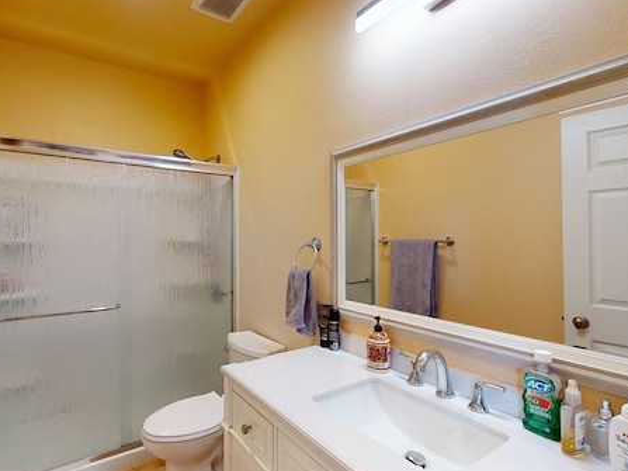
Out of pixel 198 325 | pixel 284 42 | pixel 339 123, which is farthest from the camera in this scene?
pixel 198 325

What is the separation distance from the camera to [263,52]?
1.97 meters

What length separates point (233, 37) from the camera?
2072mm

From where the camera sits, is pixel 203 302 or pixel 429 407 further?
pixel 203 302

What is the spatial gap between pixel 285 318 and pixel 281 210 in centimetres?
56

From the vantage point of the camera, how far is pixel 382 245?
4.64ft

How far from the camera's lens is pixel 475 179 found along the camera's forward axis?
1.15 m

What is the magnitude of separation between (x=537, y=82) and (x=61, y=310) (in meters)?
2.15

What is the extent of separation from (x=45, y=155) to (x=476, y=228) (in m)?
1.96

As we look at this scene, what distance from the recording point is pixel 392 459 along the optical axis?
2.52 ft

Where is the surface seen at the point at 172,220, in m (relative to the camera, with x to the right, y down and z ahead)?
(-0.88, -0.09, 2.03)

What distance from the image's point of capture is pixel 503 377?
1016mm

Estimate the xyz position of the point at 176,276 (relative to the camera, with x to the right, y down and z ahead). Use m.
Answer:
(-0.87, 0.25, 2.05)

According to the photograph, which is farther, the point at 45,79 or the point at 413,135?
the point at 45,79

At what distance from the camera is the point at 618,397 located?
33.4 inches

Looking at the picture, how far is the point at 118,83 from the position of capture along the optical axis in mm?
2305

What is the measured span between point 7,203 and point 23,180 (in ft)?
0.43

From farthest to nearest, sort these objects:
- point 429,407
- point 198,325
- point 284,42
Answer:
1. point 198,325
2. point 284,42
3. point 429,407

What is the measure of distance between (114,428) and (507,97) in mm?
2331

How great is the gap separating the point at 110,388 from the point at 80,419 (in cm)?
20

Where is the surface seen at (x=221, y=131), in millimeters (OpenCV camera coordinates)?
(-685, -749, 2435)

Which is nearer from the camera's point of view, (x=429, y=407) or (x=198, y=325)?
(x=429, y=407)

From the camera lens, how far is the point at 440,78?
1173 millimetres
